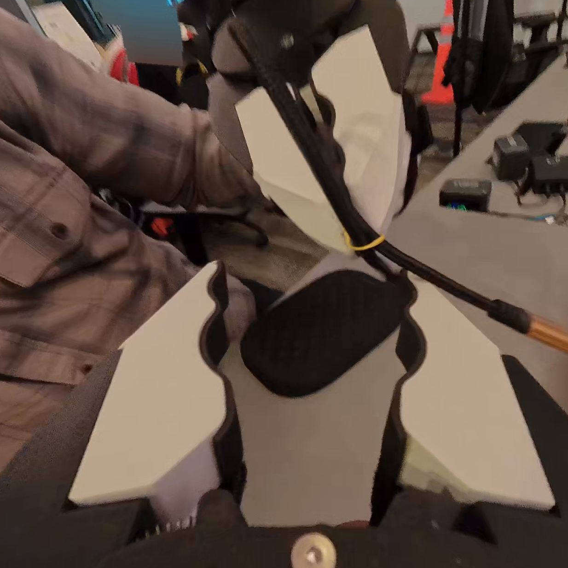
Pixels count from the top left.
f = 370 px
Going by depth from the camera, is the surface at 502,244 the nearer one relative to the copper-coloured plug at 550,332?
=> no
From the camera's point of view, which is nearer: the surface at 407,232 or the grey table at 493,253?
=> the grey table at 493,253
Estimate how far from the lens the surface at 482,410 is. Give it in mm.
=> 71 millimetres
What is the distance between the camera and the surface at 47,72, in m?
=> 0.350 metres
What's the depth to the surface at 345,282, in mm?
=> 448 millimetres
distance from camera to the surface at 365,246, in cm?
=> 12.1 centimetres
